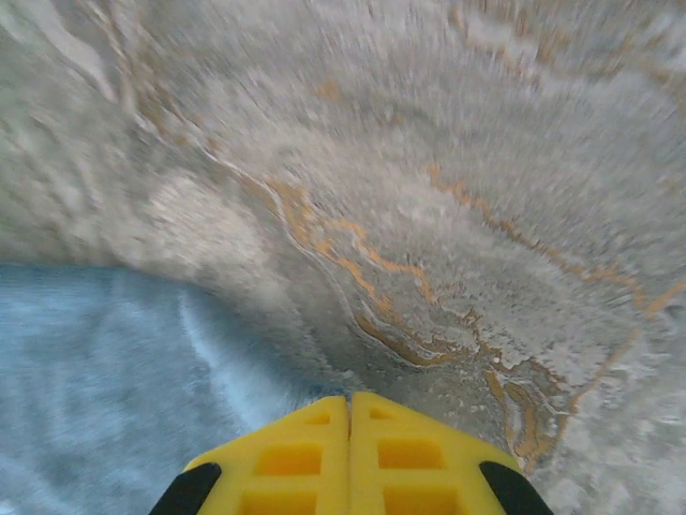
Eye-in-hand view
Prompt: I want the one farther from the camera, the point at (586, 84) or the point at (248, 79). Reply in plain English.
Response: When the point at (586, 84) and the point at (248, 79) are compared by camera distance, the farther is the point at (248, 79).

Prompt: I want the one farther from the camera, the point at (621, 189) or the point at (345, 356). Reply in plain English.
Response: When the point at (621, 189) and the point at (345, 356) are compared by camera distance, the farther is the point at (345, 356).

Prompt: I want the one farther from the camera, the point at (318, 277) or the point at (588, 62). Reply in plain English.
Response: When the point at (318, 277) and the point at (588, 62) are compared by camera distance, the farther is the point at (318, 277).

Prompt: Any idea how far the point at (586, 84) is from the point at (621, 189)? Reply in plain English.
Response: Straight-line distance, the point at (586, 84) to the point at (621, 189): 0.031 metres.

Prompt: How far does the point at (220, 231) lie from the point of view of this shot? Reply in plain English.
Response: The z-distance from the camera to the point at (220, 231) is 0.158 metres.

Prompt: The point at (220, 231) to the point at (248, 79), how far? Reply in plain English.
Response: As the crow flies, the point at (220, 231) to the point at (248, 79) is 0.056 metres.

